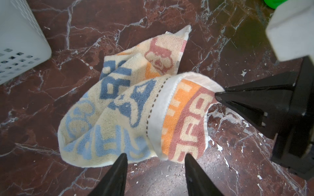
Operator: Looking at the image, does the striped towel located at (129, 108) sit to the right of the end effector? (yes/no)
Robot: No
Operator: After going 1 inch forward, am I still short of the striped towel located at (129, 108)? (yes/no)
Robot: Yes
